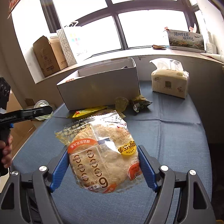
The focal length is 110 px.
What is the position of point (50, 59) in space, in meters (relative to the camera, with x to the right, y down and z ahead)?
(-0.532, -0.486, 0.747)

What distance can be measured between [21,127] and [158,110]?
3.362ft

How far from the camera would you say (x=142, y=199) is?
0.409 ft

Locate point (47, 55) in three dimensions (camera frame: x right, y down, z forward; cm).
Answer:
(-55.7, -52.3, 72.3)

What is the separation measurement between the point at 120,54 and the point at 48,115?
62.6cm

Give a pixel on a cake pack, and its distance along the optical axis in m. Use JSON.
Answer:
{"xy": [103, 155], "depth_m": 0.095}

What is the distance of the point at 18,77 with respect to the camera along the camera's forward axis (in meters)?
0.825

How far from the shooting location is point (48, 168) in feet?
0.207

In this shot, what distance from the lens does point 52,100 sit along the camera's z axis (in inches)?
33.67

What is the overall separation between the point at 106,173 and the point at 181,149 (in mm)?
180

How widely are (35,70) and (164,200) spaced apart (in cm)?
115.4

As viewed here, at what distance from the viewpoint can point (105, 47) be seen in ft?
3.259

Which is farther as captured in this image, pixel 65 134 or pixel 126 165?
pixel 65 134

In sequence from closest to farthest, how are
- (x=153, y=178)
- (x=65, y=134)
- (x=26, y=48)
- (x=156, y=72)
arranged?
1. (x=153, y=178)
2. (x=65, y=134)
3. (x=156, y=72)
4. (x=26, y=48)

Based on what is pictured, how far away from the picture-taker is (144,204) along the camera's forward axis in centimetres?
11.7

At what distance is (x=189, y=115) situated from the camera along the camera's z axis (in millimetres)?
246

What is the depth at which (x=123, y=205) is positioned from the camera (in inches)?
4.81

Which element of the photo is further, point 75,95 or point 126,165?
point 75,95
